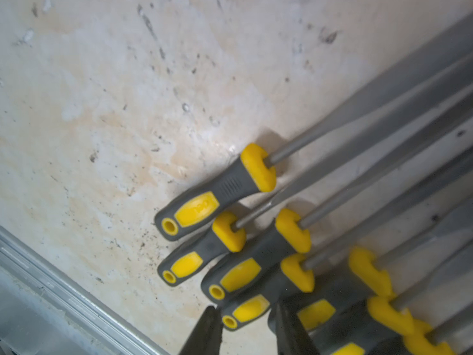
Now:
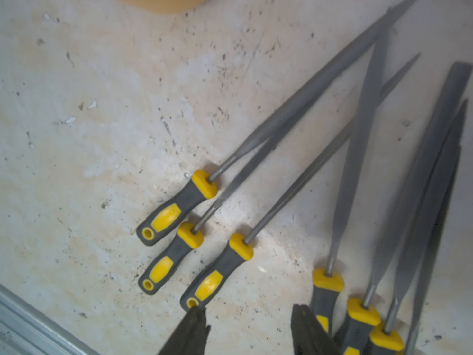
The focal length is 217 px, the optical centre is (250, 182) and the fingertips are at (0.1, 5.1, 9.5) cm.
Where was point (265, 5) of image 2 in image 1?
out of view
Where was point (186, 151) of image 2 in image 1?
[181, 65]
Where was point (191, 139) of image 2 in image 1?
[187, 42]
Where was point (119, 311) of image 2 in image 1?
[132, 280]
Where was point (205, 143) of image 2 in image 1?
[209, 48]
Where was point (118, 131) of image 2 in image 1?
[87, 43]
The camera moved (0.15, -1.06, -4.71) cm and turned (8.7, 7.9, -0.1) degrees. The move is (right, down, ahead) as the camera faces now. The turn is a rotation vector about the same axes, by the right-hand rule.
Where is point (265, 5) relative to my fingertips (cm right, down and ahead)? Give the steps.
Same point in image 1: out of view, so can't triangulate
Depth by eye ≈ 9.7 cm
Right of the camera ≈ 0.7 cm
Down from the camera ≈ -7.4 cm
Offset = (right, down, depth) - fingertips = (0.7, -7.4, 9.7) - (0.1, 5.1, 9.5) = (0.6, -12.5, 0.2) cm
Would closing now pinch that exact spot? no
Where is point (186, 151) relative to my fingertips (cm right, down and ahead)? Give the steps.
Same point in image 1: (181, 65)
Lens distortion: small
Without the rotation = (181, 65) rotated by (-8.7, -7.9, 0.1) degrees = (153, 100)
Parallax in y = 100 - 151 = -51 px
Pixels from centre = 100 - 182 = -82 px
Depth = (focal length * move down - pixels from centre * move ahead) / parallax = (217 * (-1.06) - (-82) * (-4.71)) / (-51) = (-230.02 - 386.22) / (-51) = -616.24 / (-51) = 12.1 cm
Right of the camera = (x - centre x) * depth / focal length = (186 - 250) * 12.1 / 217 = -3.6 cm
Down from the camera = (y - centre y) * depth / focal length = (151 - 182) * 12.1 / 217 = -1.7 cm
Offset = (right, down, depth) - fingertips = (-3.6, -1.7, 12.1) - (0.1, 5.1, 9.5) = (-3.7, -6.8, 2.6) cm
Would closing now pinch that exact spot? no
